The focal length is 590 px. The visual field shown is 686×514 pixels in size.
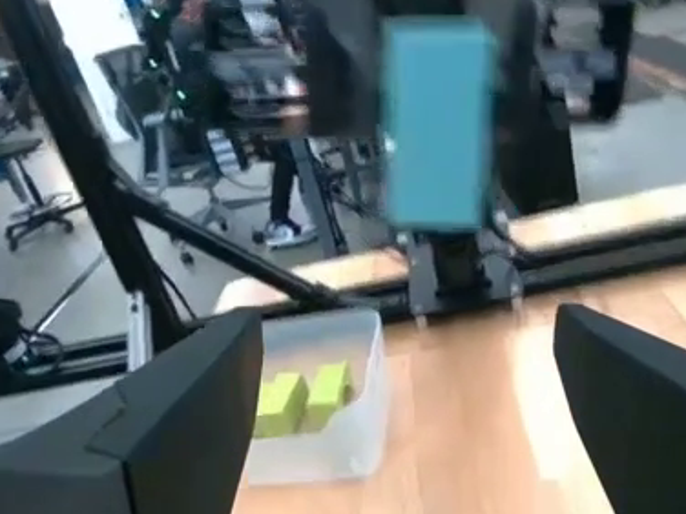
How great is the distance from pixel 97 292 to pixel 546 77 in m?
3.123

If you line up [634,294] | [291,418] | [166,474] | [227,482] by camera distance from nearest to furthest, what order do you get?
[166,474] < [227,482] < [291,418] < [634,294]

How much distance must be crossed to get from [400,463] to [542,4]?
0.384 meters

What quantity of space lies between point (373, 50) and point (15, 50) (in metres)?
0.490

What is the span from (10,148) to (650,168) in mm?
3730

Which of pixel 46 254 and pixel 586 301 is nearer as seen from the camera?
pixel 586 301

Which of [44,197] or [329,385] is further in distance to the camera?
[44,197]

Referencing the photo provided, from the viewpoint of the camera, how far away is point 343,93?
0.782 feet

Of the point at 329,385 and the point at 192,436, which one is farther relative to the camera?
the point at 329,385

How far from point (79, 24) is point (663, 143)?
454.7 centimetres

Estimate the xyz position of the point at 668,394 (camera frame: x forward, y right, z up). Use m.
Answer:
(0.073, 0.041, -0.017)

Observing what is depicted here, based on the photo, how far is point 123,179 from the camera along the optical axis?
24.96 inches

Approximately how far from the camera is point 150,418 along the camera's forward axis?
6.5 cm

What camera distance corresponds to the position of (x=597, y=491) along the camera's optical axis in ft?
1.392

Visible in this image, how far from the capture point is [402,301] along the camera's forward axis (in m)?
0.681

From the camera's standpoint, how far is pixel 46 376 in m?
0.771

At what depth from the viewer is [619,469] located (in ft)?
0.280

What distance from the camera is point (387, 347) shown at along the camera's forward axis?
0.646 m

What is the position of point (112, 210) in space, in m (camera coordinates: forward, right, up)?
(0.643, -0.251, 0.051)

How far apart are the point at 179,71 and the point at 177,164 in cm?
46.2

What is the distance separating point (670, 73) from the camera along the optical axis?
12.181 ft

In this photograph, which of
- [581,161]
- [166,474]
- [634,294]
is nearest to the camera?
[166,474]

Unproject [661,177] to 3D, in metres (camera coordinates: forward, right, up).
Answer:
(2.568, 1.437, 0.358)
